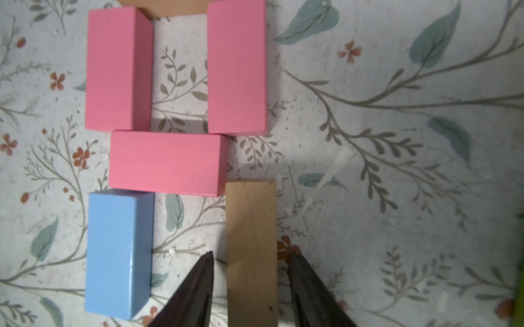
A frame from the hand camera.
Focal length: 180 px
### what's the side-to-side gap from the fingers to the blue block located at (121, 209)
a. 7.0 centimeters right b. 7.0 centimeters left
b. 7.0 centimeters left

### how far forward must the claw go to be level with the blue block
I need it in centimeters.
1.2 centimeters

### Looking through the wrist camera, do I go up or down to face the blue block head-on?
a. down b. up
b. up

